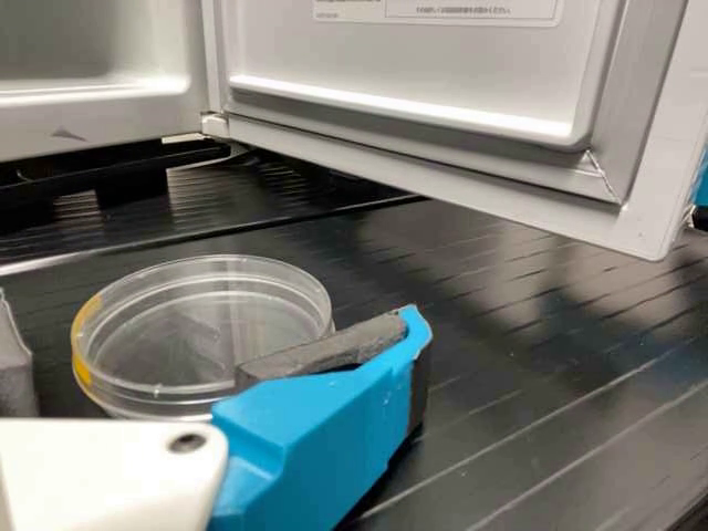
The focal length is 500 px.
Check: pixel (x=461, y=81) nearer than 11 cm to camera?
no
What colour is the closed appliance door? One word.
Open
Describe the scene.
A clear round dish with a yellow mark on its rim sits on a shiny black ridged surface, next to a blue gripper finger with a dark grey pad. Behind it is a white appliance with its door open, and a label with printed text is on the inside of the door. Part of a white gripper body and a grey pad show at the lower left.
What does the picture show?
A gripper with a blue finger is beside a clear round dish on a black ridged surface, in front of an open white appliance.
